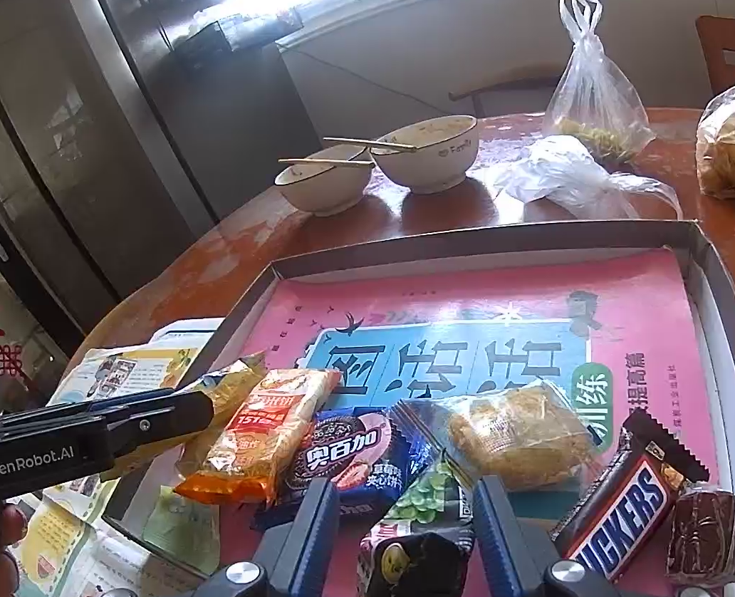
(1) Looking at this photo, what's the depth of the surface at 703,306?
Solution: The surface at 703,306 sits about 17.6 cm away.
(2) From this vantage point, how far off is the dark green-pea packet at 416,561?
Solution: Roughly 9.2 cm.
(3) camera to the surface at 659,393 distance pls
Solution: 15.8 cm.
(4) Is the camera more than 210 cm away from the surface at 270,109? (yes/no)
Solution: No.
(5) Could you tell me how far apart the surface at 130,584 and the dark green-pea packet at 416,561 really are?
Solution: Around 21.0 cm.
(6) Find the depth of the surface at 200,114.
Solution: 91.7 cm.
